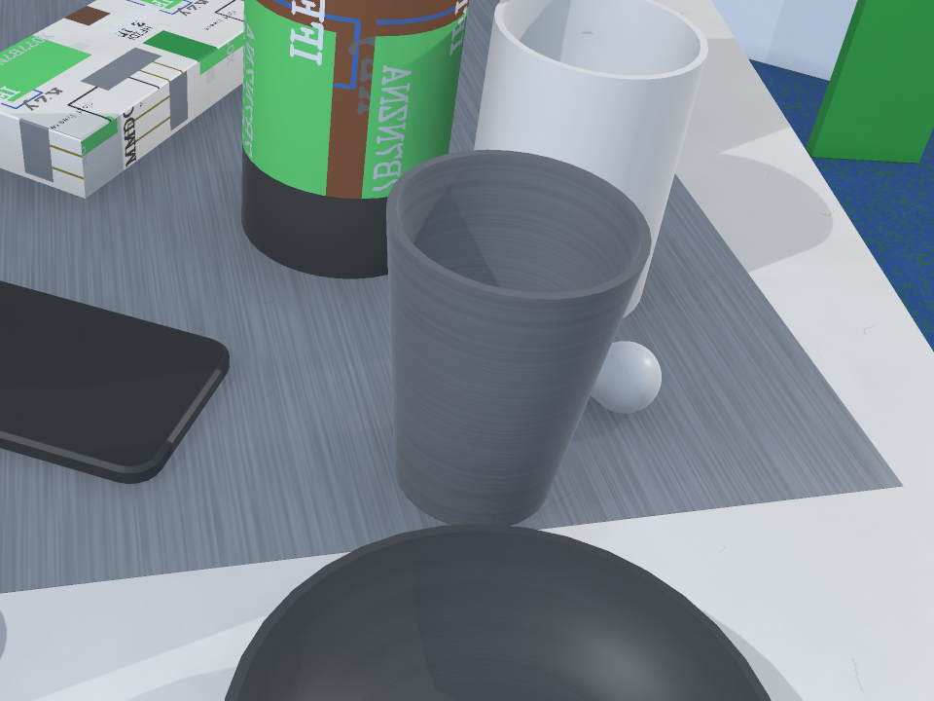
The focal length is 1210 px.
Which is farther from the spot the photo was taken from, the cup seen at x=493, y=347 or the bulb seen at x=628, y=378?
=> the bulb
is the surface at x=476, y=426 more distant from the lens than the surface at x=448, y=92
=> no
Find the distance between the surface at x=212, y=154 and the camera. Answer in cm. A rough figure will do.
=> roughly 57cm
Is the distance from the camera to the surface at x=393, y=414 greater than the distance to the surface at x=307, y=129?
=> no
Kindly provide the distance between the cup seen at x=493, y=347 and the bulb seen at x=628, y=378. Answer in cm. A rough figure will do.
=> roughly 11cm
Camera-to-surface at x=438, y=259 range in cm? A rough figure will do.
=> roughly 41cm
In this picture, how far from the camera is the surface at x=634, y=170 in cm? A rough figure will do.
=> roughly 46cm
